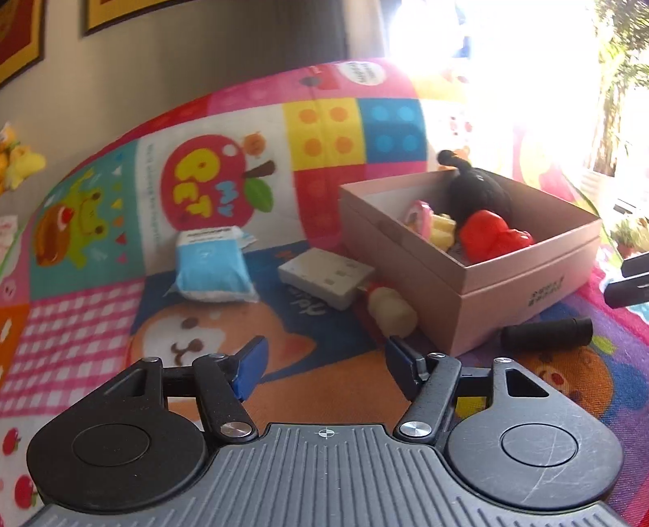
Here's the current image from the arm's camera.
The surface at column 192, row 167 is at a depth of 330 millimeters.
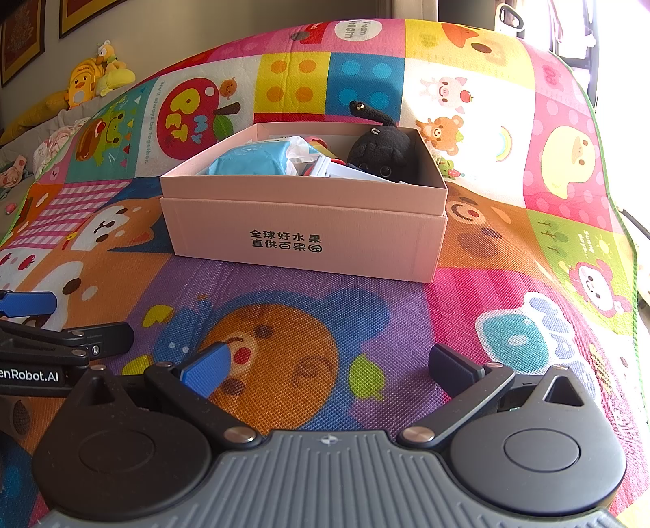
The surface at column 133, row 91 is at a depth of 382 millimeters.
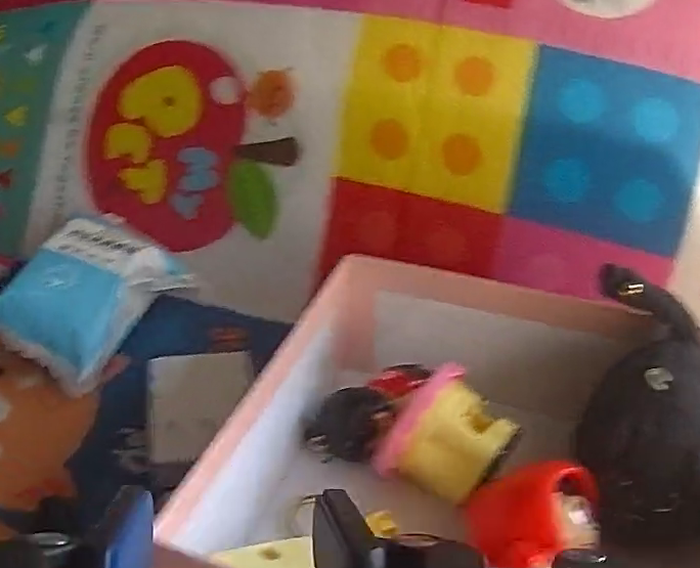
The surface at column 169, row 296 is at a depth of 448 millimeters.
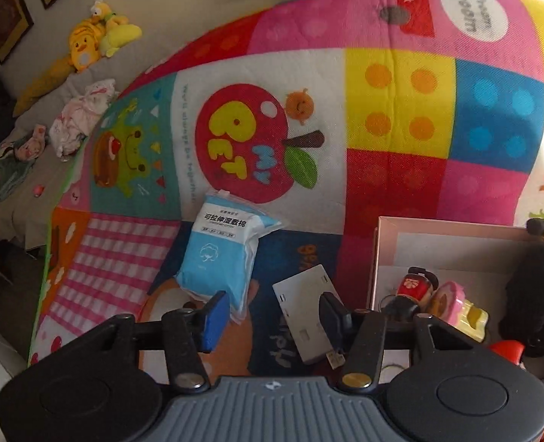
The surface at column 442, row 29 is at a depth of 172 millimeters.
